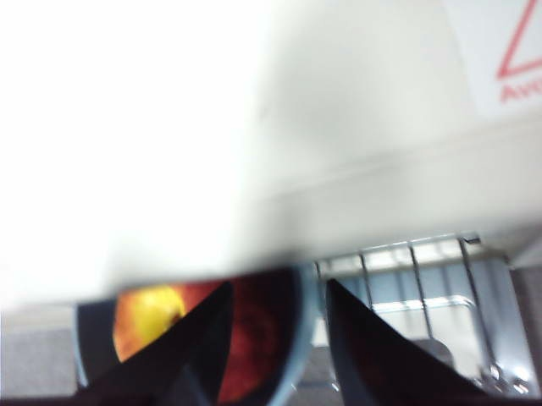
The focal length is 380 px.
[INFO] nearer to lens (point <171, 35> / point <26, 292>): Point <171, 35>
[INFO] point <251, 99> z distance from camera: 63 mm
[INFO] point <4, 112> depth estimate: 78 mm
